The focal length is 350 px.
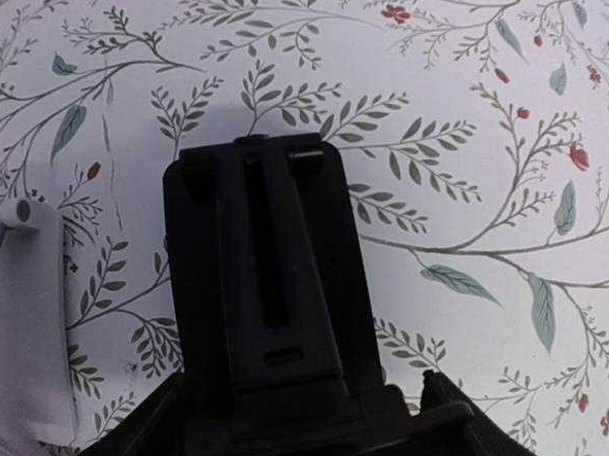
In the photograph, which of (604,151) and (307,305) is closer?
(307,305)

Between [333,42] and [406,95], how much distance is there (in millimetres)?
44

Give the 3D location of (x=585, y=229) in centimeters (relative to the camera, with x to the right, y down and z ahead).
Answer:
(14.6, 0.2, 14.2)

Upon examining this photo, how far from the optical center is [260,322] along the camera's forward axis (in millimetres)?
83

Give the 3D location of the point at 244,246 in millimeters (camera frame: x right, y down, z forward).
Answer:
(-16, 5, 94)

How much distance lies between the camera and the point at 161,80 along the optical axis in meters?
0.149

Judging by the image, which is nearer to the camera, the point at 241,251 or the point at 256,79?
the point at 241,251

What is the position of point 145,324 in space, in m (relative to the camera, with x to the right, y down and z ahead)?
(-0.064, 0.040, 0.129)

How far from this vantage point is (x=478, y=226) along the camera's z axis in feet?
0.460

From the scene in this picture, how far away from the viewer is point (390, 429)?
62 millimetres

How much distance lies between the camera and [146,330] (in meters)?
0.129

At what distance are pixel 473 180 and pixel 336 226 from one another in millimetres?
68

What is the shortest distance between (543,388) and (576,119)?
14.7 centimetres

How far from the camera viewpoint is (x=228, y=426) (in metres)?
0.070

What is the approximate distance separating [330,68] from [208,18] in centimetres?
7.2

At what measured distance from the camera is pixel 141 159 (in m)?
0.141

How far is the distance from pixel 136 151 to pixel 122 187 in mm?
17

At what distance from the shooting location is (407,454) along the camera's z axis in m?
0.064

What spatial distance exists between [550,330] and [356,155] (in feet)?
0.406

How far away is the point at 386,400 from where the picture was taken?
73mm

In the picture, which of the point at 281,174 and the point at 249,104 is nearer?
the point at 281,174

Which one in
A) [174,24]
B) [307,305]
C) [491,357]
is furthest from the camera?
[174,24]

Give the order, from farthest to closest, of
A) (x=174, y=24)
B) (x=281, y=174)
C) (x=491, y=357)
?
(x=174, y=24)
(x=491, y=357)
(x=281, y=174)
